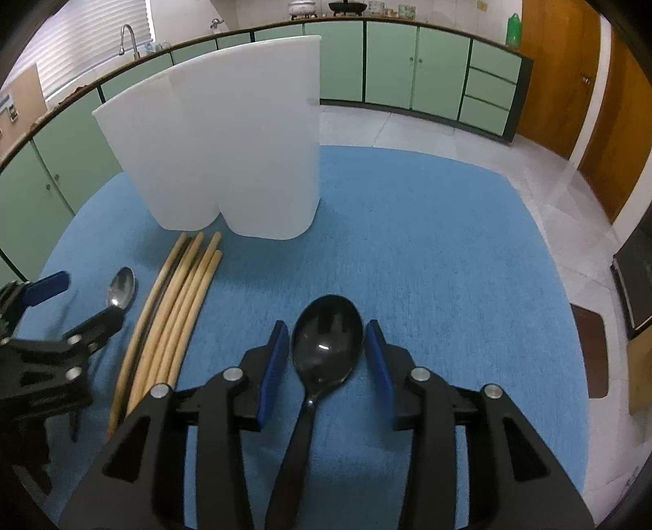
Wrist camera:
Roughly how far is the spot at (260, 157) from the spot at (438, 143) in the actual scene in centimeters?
154.6 centimetres
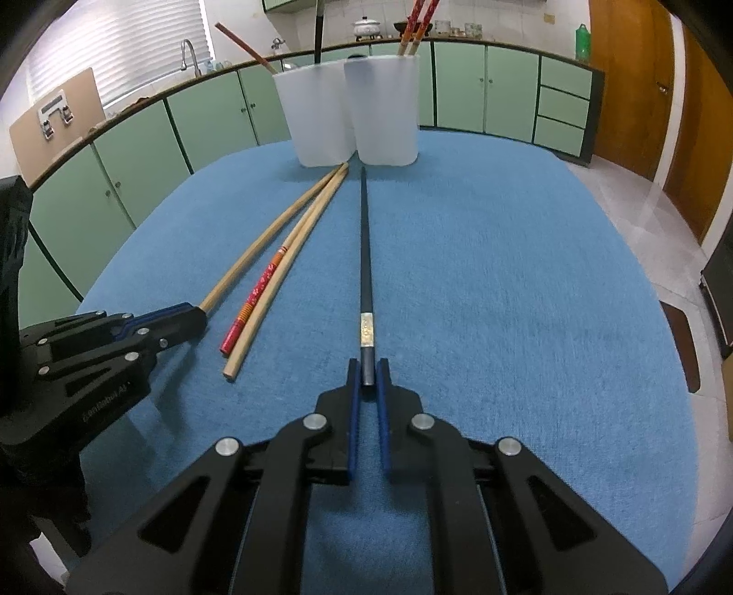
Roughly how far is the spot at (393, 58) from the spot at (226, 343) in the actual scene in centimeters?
26.4 centimetres
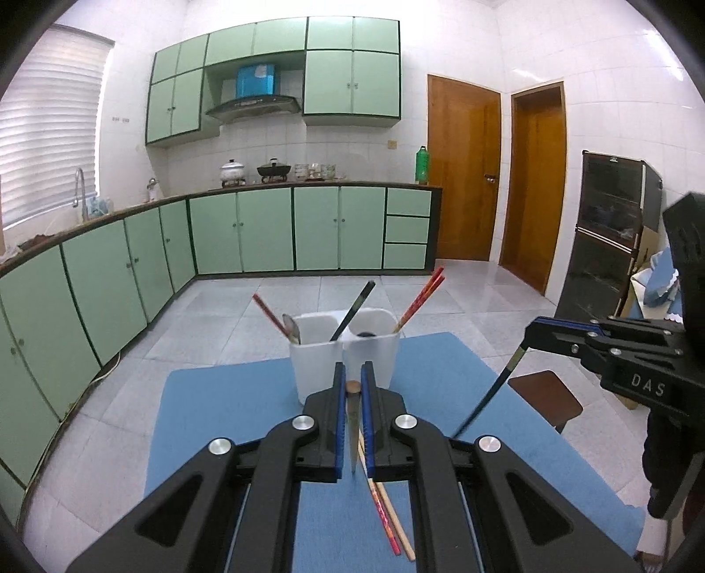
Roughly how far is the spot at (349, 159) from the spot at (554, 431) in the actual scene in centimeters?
256.4 centimetres
